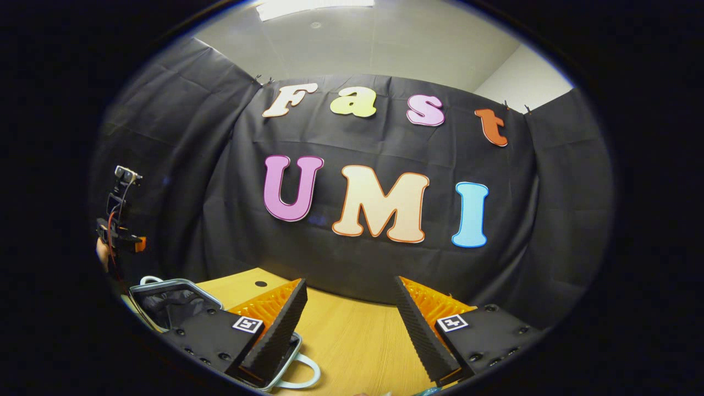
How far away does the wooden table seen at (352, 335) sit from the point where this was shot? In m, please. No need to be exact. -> 0.41 m
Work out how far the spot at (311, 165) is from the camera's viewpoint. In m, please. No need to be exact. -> 0.71 m
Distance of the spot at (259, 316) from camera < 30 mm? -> nope
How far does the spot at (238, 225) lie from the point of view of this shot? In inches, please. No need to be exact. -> 30 in
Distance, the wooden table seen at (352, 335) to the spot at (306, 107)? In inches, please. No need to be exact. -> 46 in
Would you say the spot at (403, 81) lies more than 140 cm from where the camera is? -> nope
